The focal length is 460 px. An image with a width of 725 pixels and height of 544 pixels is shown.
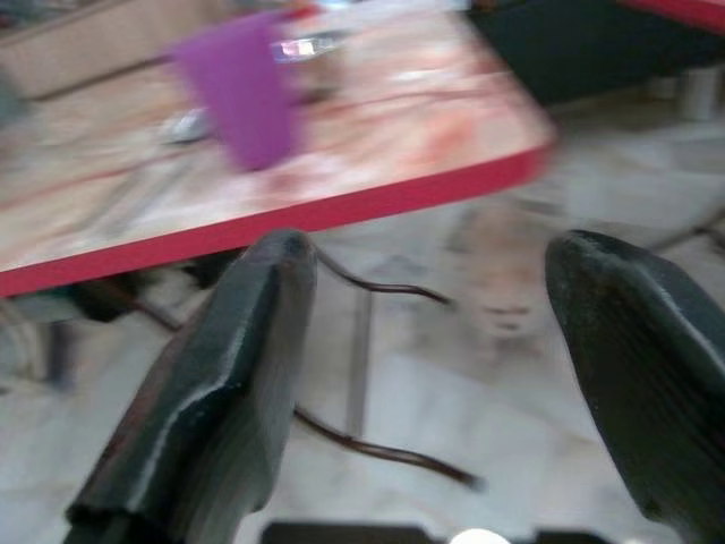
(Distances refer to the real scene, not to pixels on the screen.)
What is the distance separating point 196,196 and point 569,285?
24.9 cm

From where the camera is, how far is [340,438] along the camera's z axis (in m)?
0.775

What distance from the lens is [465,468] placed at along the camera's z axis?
0.844 meters

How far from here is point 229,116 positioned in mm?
274

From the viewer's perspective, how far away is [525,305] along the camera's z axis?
83.4 centimetres

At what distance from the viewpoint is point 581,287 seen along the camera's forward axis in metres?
0.081

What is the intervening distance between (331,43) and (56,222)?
271 millimetres

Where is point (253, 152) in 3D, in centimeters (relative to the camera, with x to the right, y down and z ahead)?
(-6.6, -7.0, 28.8)

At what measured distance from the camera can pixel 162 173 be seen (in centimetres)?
34.3

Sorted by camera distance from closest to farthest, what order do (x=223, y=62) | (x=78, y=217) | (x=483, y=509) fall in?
(x=223, y=62)
(x=78, y=217)
(x=483, y=509)

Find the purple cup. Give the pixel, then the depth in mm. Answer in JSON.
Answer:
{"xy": [239, 100], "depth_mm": 266}

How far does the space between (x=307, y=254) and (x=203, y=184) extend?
0.237 metres

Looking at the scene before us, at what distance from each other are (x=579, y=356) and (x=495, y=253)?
81.2 cm

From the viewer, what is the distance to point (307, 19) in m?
0.900

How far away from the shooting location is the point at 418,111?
0.300 metres

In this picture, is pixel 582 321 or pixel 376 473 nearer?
pixel 582 321

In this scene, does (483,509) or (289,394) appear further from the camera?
(483,509)

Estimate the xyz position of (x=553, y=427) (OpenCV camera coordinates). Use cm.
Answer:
(37.6, 31.6, 86.0)
